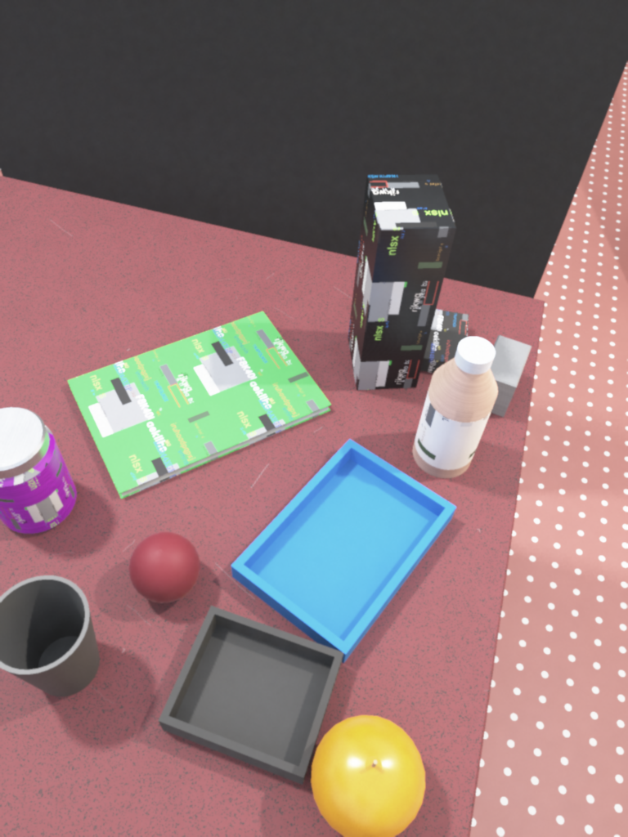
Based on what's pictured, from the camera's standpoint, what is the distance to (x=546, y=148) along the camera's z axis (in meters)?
0.852

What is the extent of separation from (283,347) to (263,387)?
5.9 centimetres

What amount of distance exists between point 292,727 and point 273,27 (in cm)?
77.7

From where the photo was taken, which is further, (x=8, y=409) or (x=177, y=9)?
(x=177, y=9)

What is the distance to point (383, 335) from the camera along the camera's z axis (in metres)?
0.658

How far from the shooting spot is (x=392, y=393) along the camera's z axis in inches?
28.37

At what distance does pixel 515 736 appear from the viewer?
1167 mm

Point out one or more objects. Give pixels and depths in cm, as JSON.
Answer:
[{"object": "cup", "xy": [47, 635], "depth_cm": 53.4}, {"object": "tray", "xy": [343, 547], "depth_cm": 60.6}]

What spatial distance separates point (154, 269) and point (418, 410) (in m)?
0.361

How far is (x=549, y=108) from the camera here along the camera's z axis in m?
0.815

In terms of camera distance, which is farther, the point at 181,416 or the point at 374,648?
the point at 181,416

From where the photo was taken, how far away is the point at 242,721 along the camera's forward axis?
515 millimetres

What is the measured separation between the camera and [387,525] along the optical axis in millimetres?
622

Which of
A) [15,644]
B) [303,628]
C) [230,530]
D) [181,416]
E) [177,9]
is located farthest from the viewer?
[177,9]

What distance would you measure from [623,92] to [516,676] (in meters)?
2.270

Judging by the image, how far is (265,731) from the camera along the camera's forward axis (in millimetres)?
511

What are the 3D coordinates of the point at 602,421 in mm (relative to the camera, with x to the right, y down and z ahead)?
(666, 7, 1594)

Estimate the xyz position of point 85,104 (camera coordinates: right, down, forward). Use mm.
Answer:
(-331, -456, 1000)
